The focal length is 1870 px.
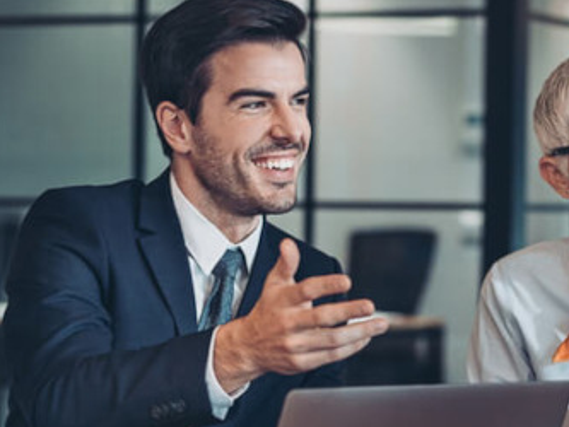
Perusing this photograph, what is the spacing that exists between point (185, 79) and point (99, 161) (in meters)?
3.68

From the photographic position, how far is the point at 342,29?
243 inches

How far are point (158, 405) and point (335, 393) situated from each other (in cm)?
53

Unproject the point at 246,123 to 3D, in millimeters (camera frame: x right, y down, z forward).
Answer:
(-51, -125, 2646)

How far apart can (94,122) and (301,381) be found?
3.82 meters

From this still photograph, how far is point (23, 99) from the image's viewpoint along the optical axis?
255 inches

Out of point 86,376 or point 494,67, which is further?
point 494,67

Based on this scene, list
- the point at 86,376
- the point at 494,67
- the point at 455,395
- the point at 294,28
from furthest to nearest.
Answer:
1. the point at 494,67
2. the point at 294,28
3. the point at 86,376
4. the point at 455,395

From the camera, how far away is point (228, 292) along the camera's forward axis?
2.65 meters

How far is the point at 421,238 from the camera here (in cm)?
616

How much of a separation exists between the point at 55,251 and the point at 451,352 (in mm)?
3803

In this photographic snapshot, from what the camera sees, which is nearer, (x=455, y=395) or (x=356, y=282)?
(x=455, y=395)

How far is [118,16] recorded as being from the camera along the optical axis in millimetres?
6340

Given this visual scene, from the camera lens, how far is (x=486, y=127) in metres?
5.92

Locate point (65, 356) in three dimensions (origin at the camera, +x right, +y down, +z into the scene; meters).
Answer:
(-0.28, 0.19, 2.45)

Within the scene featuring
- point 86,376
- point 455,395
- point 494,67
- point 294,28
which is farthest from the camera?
point 494,67

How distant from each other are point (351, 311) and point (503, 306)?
88 centimetres

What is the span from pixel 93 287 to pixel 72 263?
42mm

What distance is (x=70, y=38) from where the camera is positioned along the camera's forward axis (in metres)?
6.42

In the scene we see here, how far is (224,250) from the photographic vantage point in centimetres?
267

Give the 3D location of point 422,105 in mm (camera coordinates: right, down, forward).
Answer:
(453, -355, 6130)

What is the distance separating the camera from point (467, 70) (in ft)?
20.1
